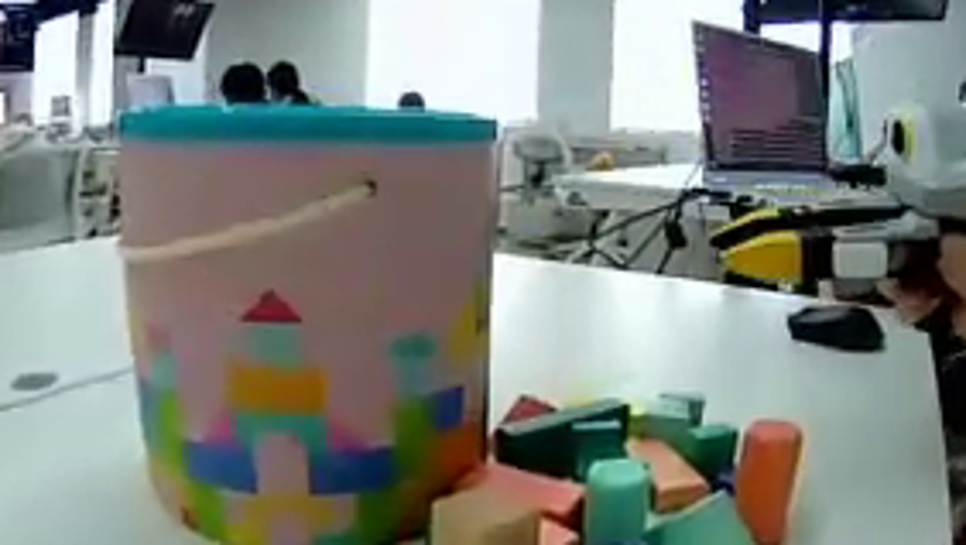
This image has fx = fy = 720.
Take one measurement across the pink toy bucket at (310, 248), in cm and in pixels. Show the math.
Physical span ~ 17.1 cm
Edge pixels: (131, 330), (488, 330)
Span in pixels = 488 - 131 = 357 px
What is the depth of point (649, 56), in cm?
469.3
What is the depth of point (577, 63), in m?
4.964
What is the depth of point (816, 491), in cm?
37.3
